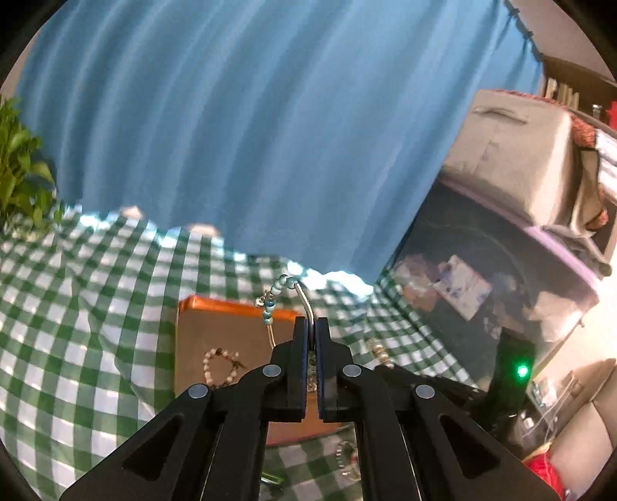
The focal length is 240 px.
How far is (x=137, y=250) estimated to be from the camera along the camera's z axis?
39.5 centimetres

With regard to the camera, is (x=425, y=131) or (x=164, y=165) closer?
(x=164, y=165)

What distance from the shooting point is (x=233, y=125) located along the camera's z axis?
433 millimetres

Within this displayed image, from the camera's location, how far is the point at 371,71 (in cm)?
38.9

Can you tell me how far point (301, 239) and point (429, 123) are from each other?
48.5 cm

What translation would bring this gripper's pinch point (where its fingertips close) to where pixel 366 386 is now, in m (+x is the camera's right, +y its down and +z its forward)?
(0.019, 0.006, -0.063)

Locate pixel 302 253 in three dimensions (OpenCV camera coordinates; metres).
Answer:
(-0.018, -0.018, 0.603)

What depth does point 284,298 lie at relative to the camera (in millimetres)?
509

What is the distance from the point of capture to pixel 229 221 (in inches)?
21.36

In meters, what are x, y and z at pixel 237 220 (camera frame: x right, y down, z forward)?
(-0.167, -0.093, 0.527)

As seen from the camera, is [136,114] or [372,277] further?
[372,277]

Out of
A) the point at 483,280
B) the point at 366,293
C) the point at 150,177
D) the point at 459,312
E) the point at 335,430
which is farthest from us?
the point at 366,293

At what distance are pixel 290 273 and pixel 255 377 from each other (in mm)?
521

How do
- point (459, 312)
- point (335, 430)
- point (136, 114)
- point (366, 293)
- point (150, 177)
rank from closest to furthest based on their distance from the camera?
point (335, 430), point (136, 114), point (150, 177), point (459, 312), point (366, 293)

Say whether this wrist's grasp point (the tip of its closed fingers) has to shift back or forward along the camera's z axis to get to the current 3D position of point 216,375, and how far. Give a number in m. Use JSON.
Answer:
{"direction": "forward", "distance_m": 0.152}

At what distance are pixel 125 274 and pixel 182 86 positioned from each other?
0.39m

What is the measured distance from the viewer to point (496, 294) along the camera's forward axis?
17.16 inches

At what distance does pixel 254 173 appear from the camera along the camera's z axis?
47.5 cm

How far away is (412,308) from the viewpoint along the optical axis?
649 mm

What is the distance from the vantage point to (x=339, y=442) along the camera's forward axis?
258 millimetres

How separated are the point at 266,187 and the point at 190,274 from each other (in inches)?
9.33

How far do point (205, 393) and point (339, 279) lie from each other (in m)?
0.66

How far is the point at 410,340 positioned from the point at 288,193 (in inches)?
19.14

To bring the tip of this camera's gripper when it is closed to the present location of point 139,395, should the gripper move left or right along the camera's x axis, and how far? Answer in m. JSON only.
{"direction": "left", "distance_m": 0.200}

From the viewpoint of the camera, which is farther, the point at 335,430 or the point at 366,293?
the point at 366,293

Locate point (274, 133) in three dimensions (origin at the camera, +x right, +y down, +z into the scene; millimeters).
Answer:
(-70, -258, 430)

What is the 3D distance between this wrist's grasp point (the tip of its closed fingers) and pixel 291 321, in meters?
0.34
